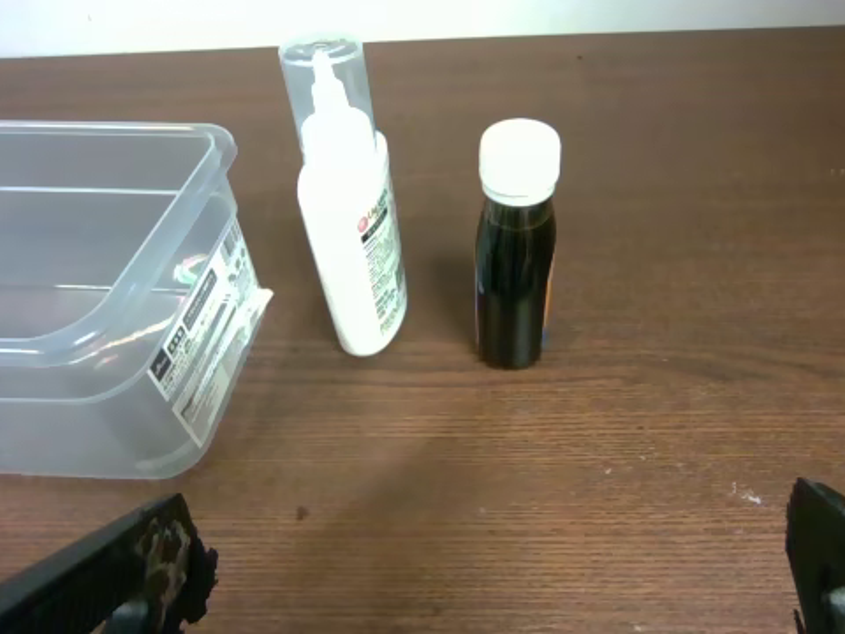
Question: Suppose the image is rotated so its left edge becomes the top edge. Would the white spray bottle at 349,201 be below or above the white cap at 520,161?
Answer: Above

Question: If this image is rotated 90 degrees counterclockwise, would the white spray bottle at 349,201 end up below or above the gripper?
Answer: Below

